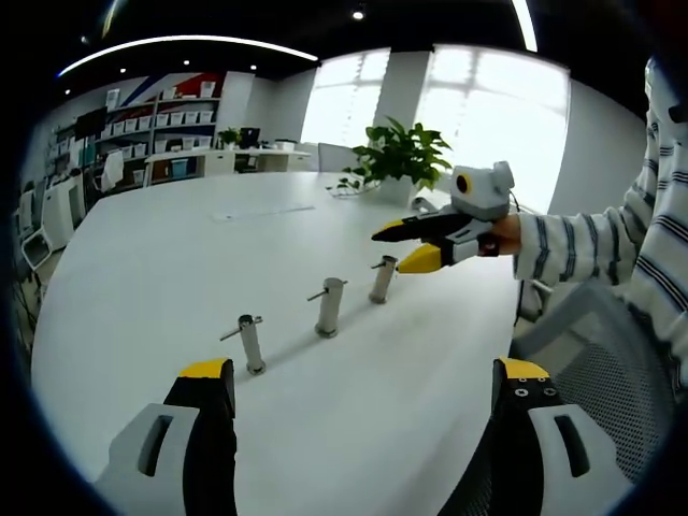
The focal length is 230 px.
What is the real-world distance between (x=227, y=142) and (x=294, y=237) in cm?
315.5

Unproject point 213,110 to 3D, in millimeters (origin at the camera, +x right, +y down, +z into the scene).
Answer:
(-3219, -3379, 3402)

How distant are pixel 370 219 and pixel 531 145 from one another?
2.242 m

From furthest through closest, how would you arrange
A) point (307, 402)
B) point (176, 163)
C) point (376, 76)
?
point (176, 163) > point (376, 76) > point (307, 402)

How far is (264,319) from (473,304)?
1.068 ft

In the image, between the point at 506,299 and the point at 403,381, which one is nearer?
the point at 403,381

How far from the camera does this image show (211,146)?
147.98 inches

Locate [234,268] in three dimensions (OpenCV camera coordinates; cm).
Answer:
(-18.5, 0.9, 30.4)

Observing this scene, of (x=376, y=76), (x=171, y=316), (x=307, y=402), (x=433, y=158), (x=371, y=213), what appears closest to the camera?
(x=307, y=402)

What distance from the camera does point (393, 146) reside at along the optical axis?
82.1 centimetres

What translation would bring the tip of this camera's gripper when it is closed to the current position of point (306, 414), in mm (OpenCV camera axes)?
(-46, 67, 38)

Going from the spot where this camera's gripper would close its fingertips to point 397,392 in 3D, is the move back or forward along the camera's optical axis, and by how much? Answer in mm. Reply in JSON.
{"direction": "forward", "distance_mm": 74}

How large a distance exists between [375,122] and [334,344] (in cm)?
318.7

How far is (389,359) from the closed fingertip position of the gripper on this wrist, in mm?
122

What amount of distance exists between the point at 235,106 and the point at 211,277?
18.607 feet

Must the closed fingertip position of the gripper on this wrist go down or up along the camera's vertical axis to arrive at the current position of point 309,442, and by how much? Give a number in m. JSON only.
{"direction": "down", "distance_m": 0.080}

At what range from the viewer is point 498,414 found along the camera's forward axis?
67 mm

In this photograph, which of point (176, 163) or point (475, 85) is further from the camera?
point (176, 163)

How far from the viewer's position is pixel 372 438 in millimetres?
144

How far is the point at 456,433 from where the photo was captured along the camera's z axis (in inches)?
5.93

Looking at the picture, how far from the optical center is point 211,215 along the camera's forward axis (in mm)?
453

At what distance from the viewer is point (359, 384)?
19.2 cm

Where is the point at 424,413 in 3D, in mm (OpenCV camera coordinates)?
(61, 140, 171)

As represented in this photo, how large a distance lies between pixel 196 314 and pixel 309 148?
13.940 feet

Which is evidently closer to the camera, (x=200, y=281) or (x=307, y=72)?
(x=200, y=281)

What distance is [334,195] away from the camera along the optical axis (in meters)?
0.825

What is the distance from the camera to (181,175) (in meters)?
3.373
